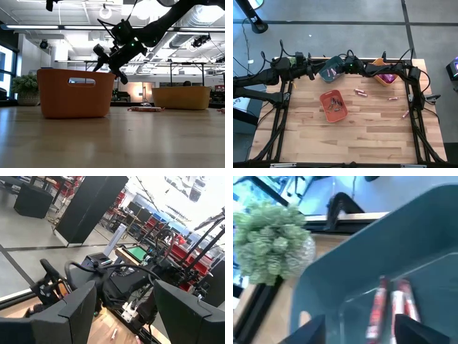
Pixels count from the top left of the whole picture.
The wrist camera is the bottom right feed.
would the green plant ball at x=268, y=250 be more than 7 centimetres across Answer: Yep
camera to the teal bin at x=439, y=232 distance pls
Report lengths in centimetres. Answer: Roughly 20.0 centimetres from the viewpoint.
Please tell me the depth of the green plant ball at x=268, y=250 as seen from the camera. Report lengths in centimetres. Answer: Depth: 29.8 centimetres.
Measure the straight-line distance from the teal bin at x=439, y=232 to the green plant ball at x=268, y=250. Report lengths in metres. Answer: Around 0.229 metres.
